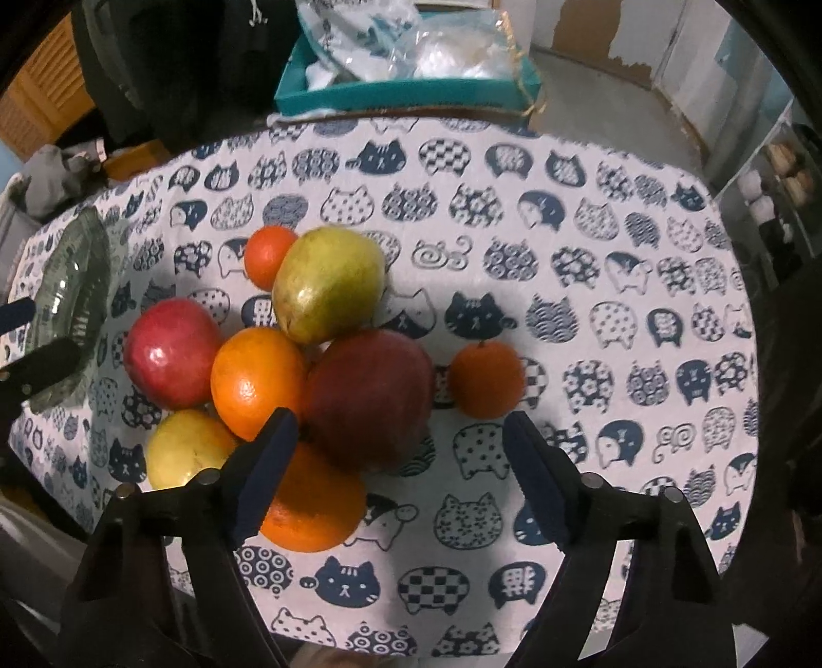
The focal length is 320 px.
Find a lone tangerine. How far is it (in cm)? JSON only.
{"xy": [486, 380], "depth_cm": 16.1}
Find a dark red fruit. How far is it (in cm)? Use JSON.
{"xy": [370, 401], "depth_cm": 13.3}
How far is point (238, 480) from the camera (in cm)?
7.2
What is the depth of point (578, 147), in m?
0.213
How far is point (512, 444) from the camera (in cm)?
10.4
